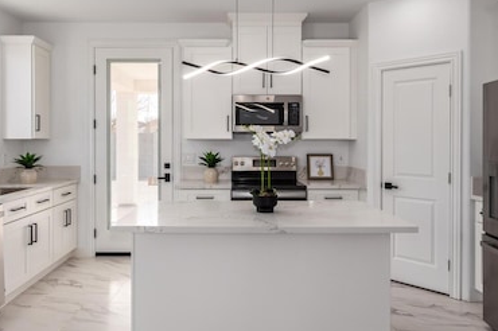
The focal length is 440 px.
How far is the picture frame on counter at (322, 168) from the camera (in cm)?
486.3
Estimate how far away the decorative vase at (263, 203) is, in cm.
260.9
